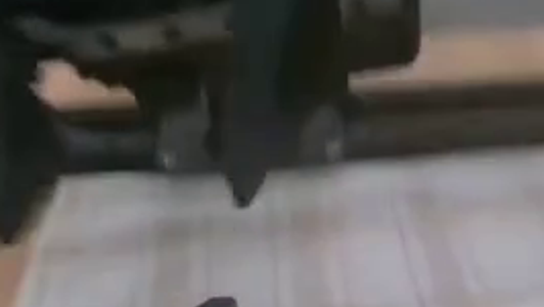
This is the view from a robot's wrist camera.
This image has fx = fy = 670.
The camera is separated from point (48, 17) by 0.23 m.
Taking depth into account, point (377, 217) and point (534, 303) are 0.11 m apart.
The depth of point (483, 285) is 0.36 m.
